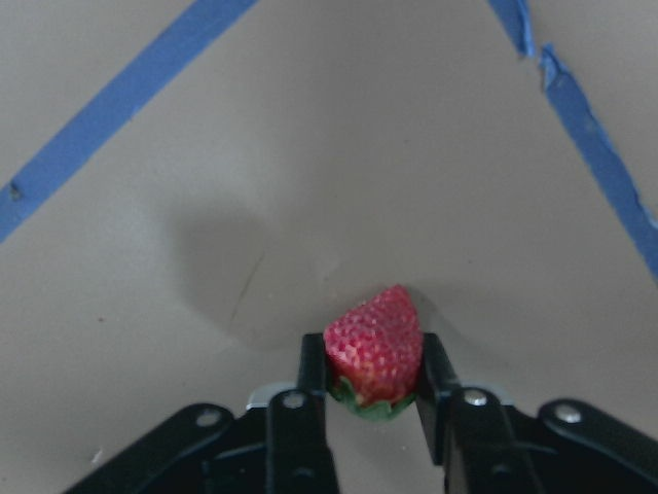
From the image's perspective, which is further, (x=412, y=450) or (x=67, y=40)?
(x=412, y=450)

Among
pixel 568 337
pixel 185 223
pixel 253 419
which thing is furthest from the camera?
pixel 568 337

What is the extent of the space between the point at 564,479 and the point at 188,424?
3.13 inches

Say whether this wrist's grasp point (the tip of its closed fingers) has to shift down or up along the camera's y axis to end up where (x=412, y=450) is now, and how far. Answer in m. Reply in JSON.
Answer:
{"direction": "down", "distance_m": 0.035}

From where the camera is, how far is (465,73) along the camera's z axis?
135mm

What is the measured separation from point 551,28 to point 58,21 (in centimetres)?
13.1

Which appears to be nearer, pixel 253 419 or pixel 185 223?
pixel 253 419

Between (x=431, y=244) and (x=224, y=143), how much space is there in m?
0.068

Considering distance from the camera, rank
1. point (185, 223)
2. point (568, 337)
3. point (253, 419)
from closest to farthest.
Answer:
point (253, 419), point (185, 223), point (568, 337)

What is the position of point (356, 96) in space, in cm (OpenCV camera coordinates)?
(0.5, -4.1, 13.3)

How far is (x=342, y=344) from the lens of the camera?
13.5cm

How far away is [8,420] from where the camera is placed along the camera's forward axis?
0.498ft

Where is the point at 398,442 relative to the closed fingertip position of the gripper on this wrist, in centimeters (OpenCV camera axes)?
(1.0, 3.1, 1.2)

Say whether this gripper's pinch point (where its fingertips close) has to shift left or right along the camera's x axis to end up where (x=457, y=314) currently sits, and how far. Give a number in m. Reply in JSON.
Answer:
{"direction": "right", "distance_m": 0.028}

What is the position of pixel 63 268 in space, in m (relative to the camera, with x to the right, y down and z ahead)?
(-0.079, 0.007, 0.139)

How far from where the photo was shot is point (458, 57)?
133 millimetres

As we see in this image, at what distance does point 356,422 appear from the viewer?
166 millimetres

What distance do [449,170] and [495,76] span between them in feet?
0.094

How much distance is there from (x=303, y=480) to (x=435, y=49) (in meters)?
0.111

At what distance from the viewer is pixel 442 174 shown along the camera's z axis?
14.3 cm

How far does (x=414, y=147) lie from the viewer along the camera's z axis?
140mm

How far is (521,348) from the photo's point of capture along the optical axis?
0.539ft

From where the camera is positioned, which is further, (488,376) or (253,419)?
(488,376)

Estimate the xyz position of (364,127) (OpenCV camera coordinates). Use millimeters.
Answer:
(8, -33, 136)

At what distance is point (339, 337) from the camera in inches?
5.38

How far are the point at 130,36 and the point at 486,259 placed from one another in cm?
12.0

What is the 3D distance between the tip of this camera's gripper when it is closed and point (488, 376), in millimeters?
42
